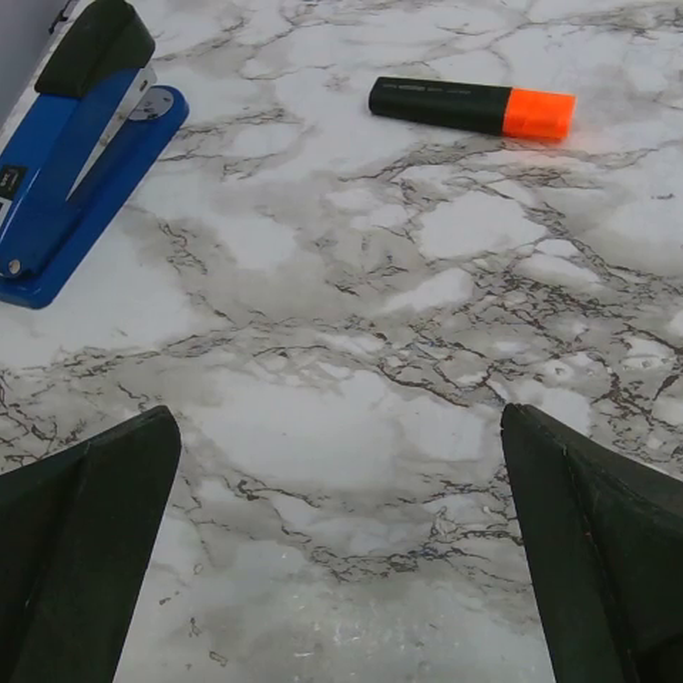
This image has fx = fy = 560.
* **the blue stapler @ (70, 150) axial distance ahead of gripper:** 146 mm
* **tool tip to the orange-capped black marker @ (473, 107):** 204 mm
